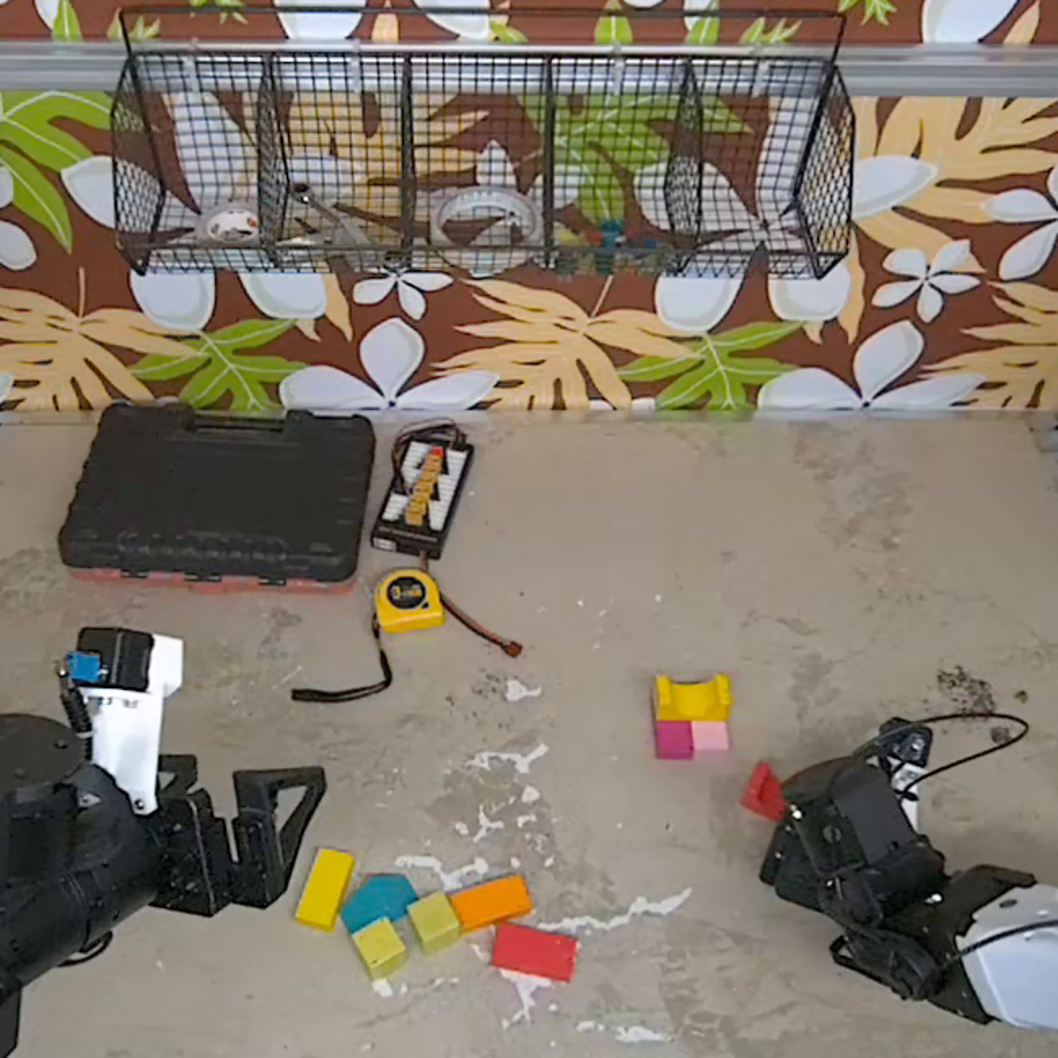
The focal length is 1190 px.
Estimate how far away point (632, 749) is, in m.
0.997
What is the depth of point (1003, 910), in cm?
63.8
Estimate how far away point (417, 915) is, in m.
0.877
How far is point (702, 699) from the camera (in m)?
0.986
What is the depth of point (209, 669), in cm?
104.2
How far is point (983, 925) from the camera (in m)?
0.631
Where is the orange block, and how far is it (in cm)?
(507, 897), 90.6 cm
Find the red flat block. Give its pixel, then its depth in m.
(513, 949), 0.888 m
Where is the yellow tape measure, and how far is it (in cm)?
(412, 601), 105.5 cm
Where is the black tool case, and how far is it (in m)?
(209, 511), 1.101 m
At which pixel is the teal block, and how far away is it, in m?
(378, 896), 0.882 m
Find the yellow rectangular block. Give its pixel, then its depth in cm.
(329, 884), 90.6 cm
